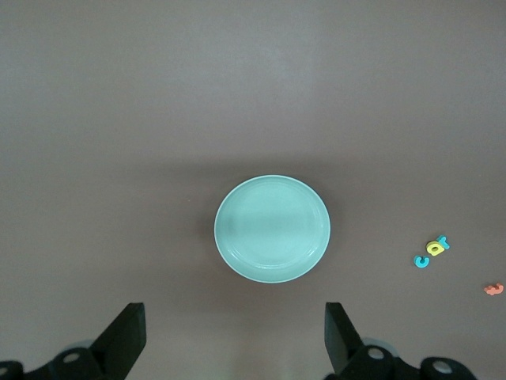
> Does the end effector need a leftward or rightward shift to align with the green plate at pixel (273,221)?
right
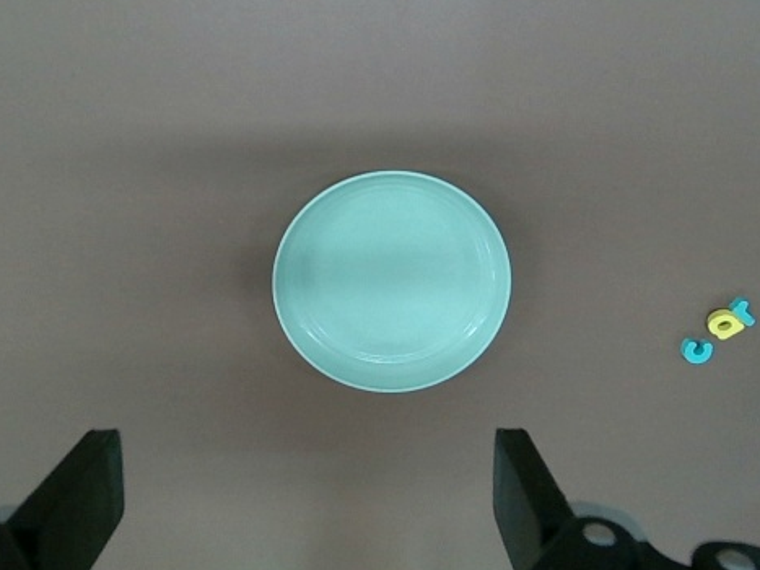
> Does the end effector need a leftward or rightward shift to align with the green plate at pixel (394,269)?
right
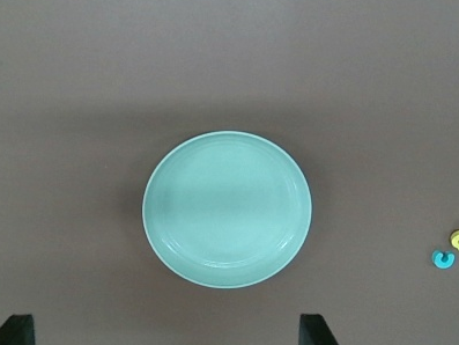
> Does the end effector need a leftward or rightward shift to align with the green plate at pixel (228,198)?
right
